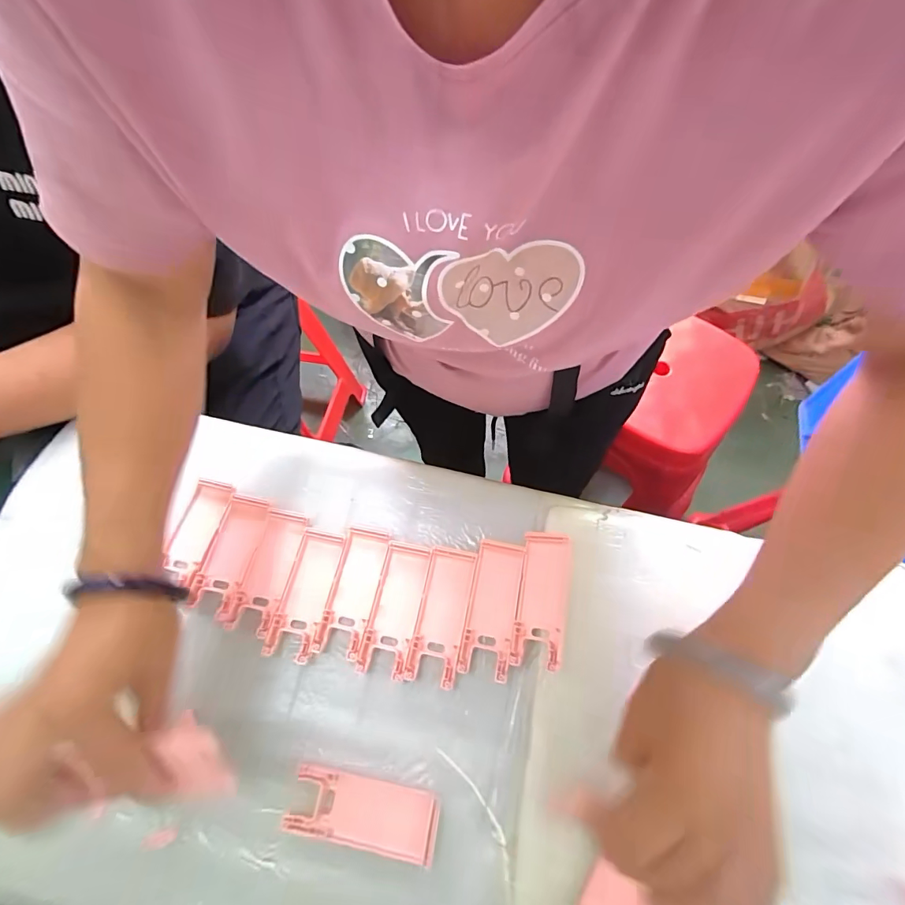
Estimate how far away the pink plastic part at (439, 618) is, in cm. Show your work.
Edges: (472, 553), (441, 687)
Real size ~ 11.3 cm
Size in pixels = sqrt((472 - 441)**2 + (687 - 553)**2) = 138 px
Focal length ~ 450 px
Distance from the camera = focal length * real size / size in pixels = 450 * 11.3 / 138 = 36.8 cm
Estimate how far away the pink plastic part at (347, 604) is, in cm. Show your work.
Edges: (385, 534), (346, 659)
Real size ~ 11.1 cm
Size in pixels = sqrt((385 - 346)**2 + (659 - 534)**2) = 131 px
Distance from the camera = focal length * real size / size in pixels = 450 * 11.1 / 131 = 38.1 cm
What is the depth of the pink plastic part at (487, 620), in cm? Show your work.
Edges: (519, 546), (496, 681)
Real size ~ 11.2 cm
Size in pixels = sqrt((519 - 496)**2 + (681 - 546)**2) = 137 px
Distance from the camera = focal length * real size / size in pixels = 450 * 11.2 / 137 = 36.8 cm
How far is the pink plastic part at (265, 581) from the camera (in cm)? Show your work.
Edges: (303, 517), (257, 634)
Real size ~ 11.1 cm
Size in pixels = sqrt((303 - 257)**2 + (634 - 517)**2) = 126 px
Distance from the camera = focal length * real size / size in pixels = 450 * 11.1 / 126 = 39.6 cm
